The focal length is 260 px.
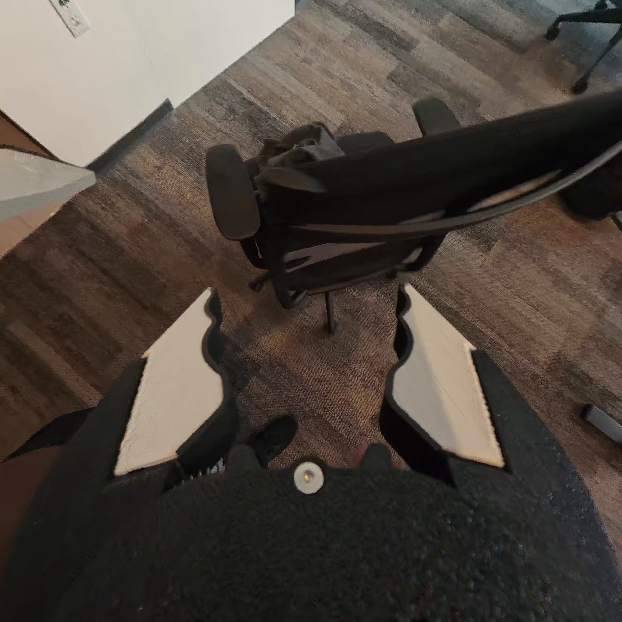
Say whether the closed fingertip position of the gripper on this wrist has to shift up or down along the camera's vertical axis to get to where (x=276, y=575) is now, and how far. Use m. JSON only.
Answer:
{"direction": "down", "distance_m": 0.055}

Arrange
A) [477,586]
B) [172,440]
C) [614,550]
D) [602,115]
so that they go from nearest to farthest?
[477,586], [172,440], [602,115], [614,550]

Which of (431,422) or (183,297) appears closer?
(431,422)

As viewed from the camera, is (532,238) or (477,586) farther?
(532,238)

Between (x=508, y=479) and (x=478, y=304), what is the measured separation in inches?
54.82

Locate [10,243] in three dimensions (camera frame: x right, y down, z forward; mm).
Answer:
(-1348, -304, 1171)

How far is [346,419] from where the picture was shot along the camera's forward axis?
110.8 centimetres

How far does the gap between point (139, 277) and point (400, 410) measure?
137.8 cm

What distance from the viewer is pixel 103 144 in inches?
46.68

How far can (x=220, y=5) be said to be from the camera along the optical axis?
1.20 m

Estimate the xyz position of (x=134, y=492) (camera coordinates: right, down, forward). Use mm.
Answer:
(-36, 37, 53)

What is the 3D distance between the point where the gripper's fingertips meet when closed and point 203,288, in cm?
114.5

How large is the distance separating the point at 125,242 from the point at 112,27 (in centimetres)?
78.2

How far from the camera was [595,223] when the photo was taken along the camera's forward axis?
1335 mm

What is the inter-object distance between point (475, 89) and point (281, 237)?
180.9 centimetres

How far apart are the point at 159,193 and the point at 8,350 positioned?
36.26 inches

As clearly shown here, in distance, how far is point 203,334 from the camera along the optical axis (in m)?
0.10

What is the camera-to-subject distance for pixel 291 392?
44.02 inches

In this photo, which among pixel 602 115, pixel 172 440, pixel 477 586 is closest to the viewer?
pixel 477 586

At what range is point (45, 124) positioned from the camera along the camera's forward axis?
0.99 meters

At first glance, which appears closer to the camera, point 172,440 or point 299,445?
point 172,440

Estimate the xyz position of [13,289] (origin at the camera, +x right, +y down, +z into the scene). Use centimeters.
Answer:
(-129.6, -9.3, 113.8)

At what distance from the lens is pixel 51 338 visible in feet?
3.64

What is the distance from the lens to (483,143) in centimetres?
27.3

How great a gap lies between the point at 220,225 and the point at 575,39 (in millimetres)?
2498

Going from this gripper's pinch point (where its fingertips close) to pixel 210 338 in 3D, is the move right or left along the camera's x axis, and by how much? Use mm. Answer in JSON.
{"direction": "left", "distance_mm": 36}

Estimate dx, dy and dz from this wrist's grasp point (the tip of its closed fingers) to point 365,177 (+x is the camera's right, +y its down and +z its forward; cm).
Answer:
(5.3, -11.5, 9.9)
